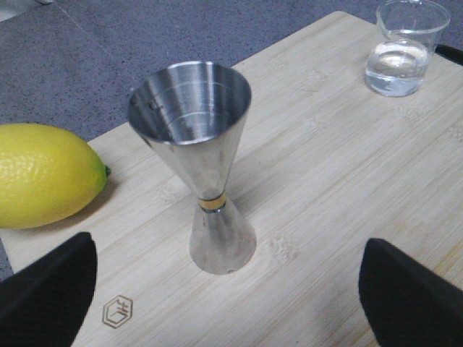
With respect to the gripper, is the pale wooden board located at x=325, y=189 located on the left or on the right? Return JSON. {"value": "right"}
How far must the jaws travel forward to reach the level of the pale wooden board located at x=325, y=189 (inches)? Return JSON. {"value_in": 5}
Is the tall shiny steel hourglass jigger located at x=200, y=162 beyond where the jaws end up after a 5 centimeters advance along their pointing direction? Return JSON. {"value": false}
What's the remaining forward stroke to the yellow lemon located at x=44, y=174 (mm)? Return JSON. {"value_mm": 90}
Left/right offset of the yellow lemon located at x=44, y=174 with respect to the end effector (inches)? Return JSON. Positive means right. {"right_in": -4}
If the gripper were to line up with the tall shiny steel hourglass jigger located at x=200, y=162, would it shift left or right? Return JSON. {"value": "left"}
